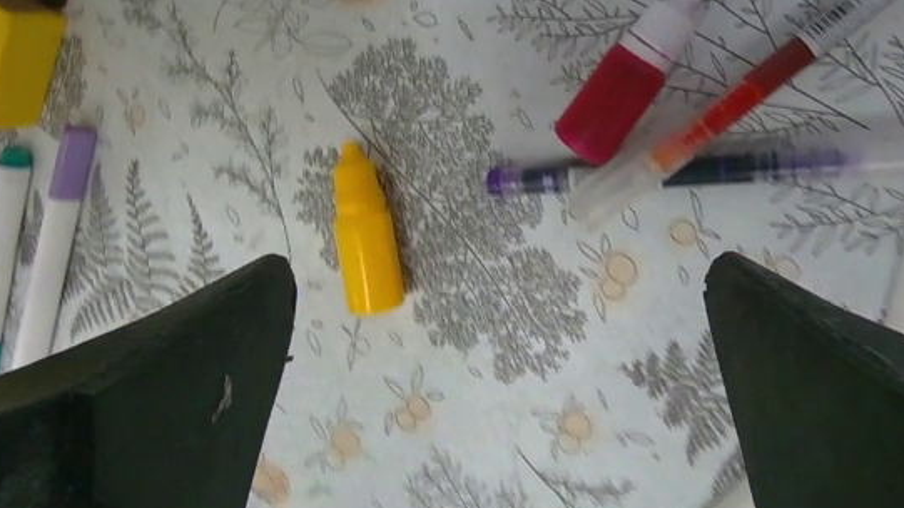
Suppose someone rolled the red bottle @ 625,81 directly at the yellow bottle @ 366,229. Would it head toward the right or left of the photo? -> left
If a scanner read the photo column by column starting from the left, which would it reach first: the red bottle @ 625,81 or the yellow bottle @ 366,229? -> the yellow bottle
